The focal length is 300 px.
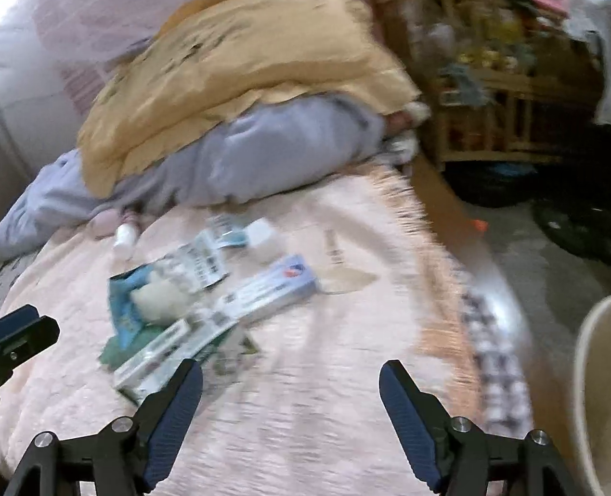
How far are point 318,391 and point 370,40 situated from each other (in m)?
0.514

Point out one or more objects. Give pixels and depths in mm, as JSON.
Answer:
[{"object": "blue-and-white tube box", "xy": [268, 290], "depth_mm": 311}, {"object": "teal wrapper", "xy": [125, 300], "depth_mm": 267}, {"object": "wooden crib", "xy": [490, 86], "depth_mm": 729}, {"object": "small white bottle", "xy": [125, 238], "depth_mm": 474}]

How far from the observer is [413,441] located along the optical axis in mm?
73

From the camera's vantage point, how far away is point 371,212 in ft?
1.159

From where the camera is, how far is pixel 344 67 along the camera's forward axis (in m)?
0.376

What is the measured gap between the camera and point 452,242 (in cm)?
31.9

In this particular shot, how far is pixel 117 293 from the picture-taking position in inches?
10.24

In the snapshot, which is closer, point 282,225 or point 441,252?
point 441,252

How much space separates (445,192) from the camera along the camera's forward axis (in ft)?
1.301

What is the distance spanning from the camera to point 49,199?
62.1 centimetres

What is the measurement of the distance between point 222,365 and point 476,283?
0.261 meters

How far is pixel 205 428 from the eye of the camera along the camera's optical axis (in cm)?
21.6

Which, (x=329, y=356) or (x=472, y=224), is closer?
(x=329, y=356)

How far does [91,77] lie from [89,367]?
157.7 centimetres

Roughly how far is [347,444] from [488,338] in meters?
0.141

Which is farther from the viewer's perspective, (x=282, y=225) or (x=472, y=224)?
(x=282, y=225)

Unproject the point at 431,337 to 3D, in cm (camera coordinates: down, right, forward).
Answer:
(7.3, 10.8, 22.8)

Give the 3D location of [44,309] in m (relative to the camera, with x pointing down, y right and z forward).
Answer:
(0.111, -0.565, 0.449)
